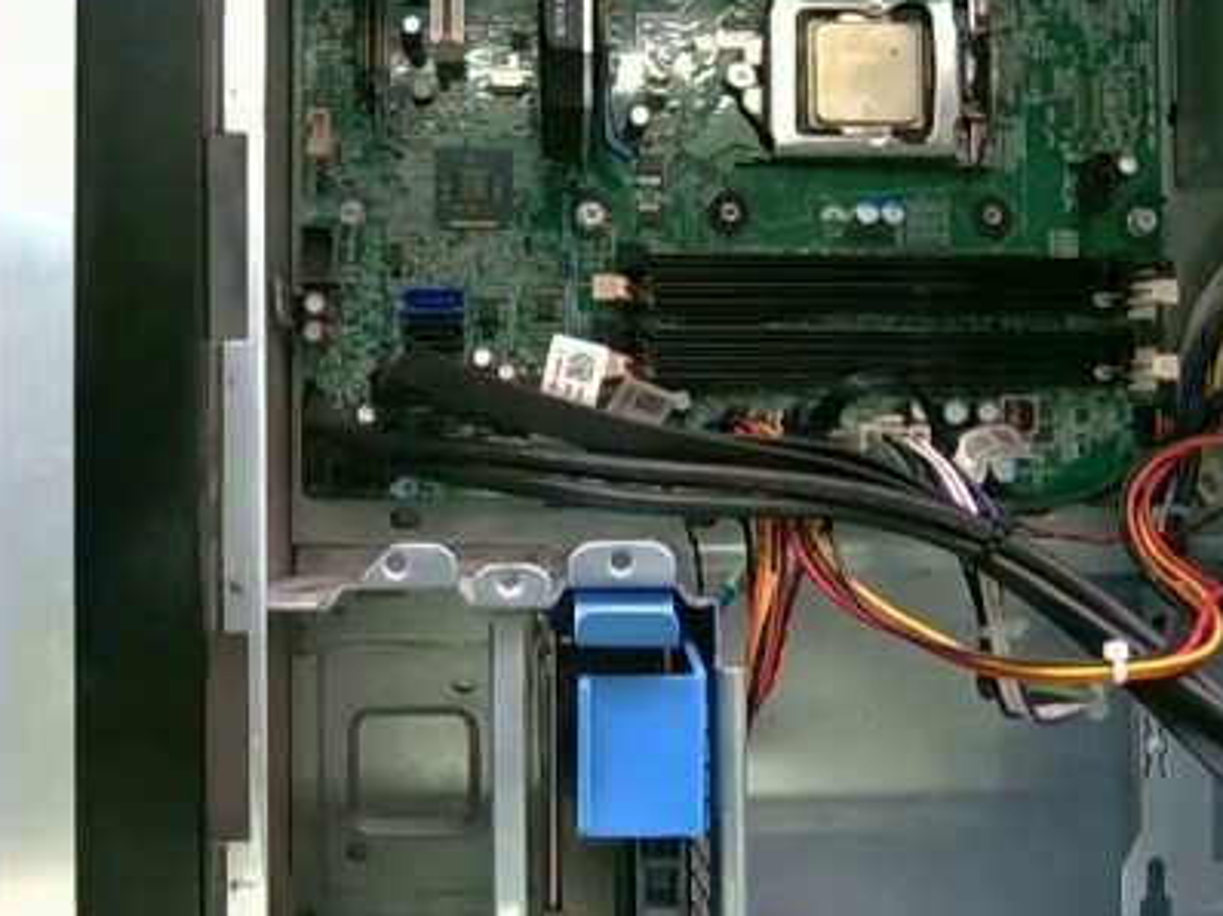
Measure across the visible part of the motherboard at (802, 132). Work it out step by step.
Real size ≈ 24.4 cm
Edges: (302, 132), (1160, 132)
Size in pixels = 1160 - 302 = 858 px
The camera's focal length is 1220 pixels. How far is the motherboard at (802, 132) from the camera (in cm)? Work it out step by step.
Depth = focal length * real size / size in pixels = 1220 * 24.4 / 858 = 34.7 cm
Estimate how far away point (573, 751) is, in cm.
20.1
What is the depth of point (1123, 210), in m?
0.345
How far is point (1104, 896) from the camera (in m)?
0.360
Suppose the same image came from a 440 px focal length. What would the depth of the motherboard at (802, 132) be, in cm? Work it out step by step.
Depth = focal length * real size / size in pixels = 440 * 24.4 / 858 = 12.5 cm
